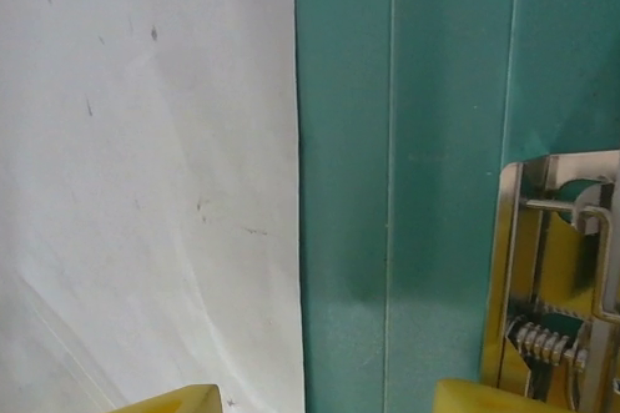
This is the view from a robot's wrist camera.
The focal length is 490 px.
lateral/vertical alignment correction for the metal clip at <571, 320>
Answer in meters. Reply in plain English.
0.040m right and 0.023m up to line up with the metal clip at <571, 320>.

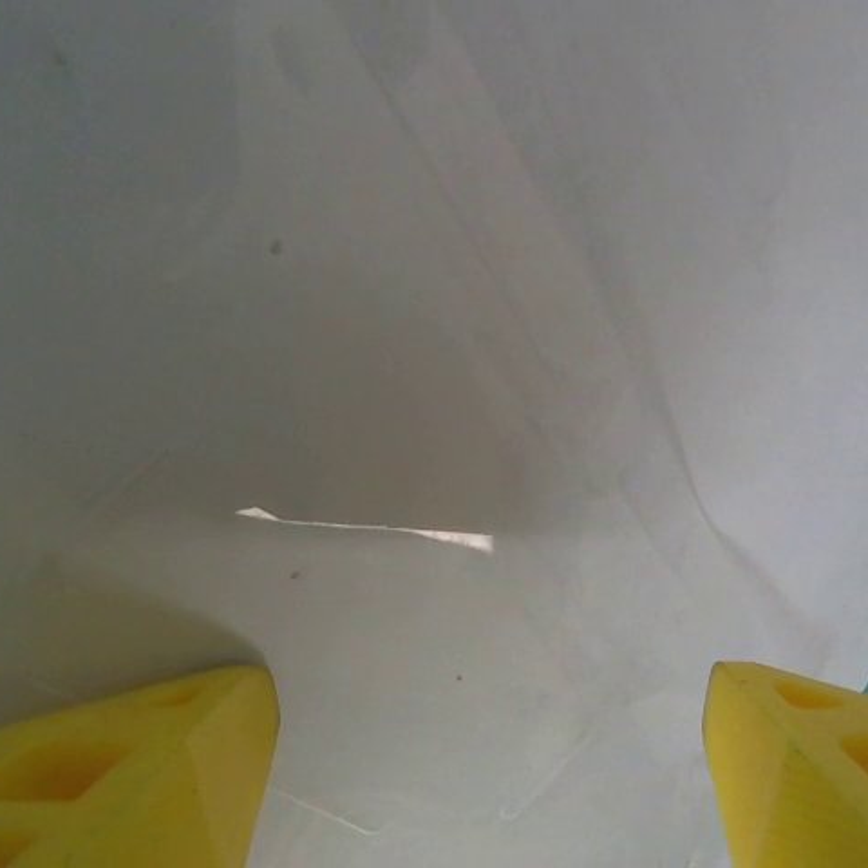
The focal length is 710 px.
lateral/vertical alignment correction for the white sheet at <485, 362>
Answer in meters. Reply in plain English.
0.000m left and 0.042m up to line up with the white sheet at <485, 362>.

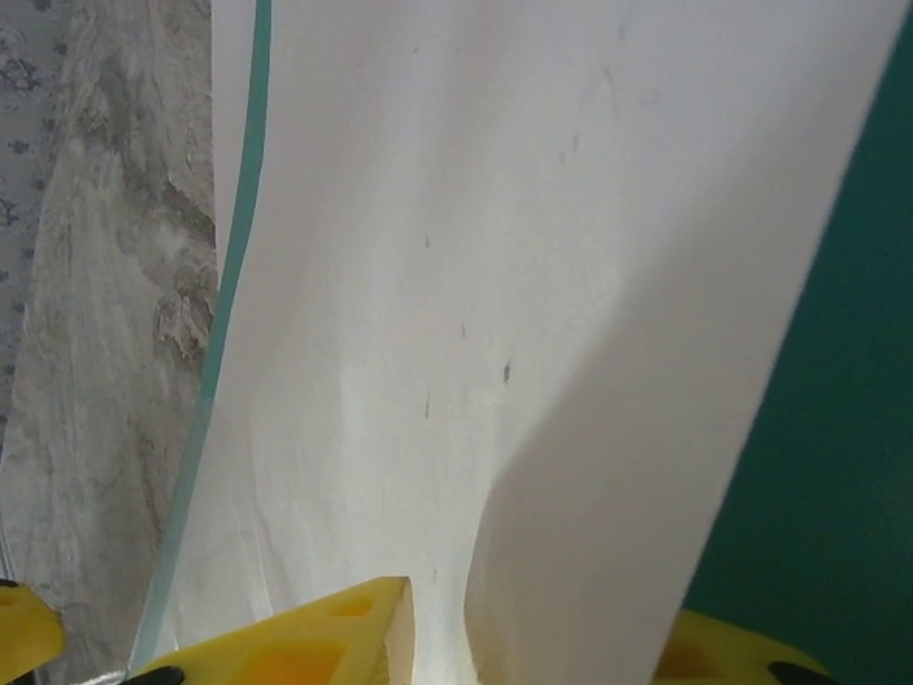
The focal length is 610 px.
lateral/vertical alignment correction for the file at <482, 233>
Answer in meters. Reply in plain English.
0.002m right and 0.042m up to line up with the file at <482, 233>.

